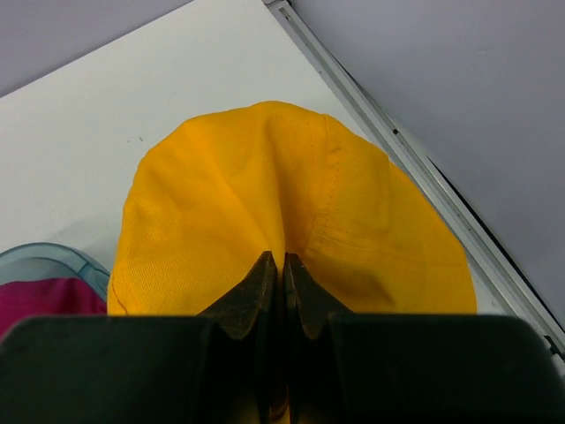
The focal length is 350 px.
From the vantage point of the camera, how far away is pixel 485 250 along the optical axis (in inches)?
17.53

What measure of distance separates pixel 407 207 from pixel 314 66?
0.410 m

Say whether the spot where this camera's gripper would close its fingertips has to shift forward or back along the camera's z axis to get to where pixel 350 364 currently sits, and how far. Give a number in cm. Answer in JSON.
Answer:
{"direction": "back", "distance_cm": 11.7}

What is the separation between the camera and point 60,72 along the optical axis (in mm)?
501

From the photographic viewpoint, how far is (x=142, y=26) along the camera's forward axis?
52.2 cm

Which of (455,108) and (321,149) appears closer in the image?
(321,149)

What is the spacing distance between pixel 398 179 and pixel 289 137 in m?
0.056

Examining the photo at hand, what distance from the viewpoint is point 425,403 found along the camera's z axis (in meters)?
0.029

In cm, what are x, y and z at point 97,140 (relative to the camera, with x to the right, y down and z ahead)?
(-24.9, -9.6, 47.0)

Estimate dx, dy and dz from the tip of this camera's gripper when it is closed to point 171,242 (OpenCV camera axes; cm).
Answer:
(-4.5, -0.5, 0.3)

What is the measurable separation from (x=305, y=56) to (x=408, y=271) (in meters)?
0.431

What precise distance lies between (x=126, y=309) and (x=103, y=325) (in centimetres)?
12.4

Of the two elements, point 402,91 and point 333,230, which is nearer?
point 333,230

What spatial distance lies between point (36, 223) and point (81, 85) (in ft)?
0.673

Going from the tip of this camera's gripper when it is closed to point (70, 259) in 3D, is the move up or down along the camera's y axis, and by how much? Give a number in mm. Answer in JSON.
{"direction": "down", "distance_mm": 29}

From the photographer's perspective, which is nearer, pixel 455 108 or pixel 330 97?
pixel 455 108

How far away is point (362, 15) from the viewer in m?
0.435

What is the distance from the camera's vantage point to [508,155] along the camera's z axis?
1.196ft

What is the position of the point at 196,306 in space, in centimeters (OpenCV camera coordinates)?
(-3.4, 3.9, 14.1)

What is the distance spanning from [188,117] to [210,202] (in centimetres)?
36.0

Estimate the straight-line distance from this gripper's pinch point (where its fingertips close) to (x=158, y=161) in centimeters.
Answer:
7.6

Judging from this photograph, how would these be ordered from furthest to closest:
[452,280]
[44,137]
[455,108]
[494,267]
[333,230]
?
[44,137], [494,267], [455,108], [452,280], [333,230]

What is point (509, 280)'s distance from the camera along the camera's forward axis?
16.90 inches

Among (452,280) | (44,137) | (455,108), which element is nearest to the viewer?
(452,280)

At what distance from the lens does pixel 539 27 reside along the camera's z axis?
26.6 centimetres

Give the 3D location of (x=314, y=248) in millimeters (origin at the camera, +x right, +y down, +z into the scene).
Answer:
(13, 15, 137)

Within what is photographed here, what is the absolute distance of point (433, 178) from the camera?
1.592ft
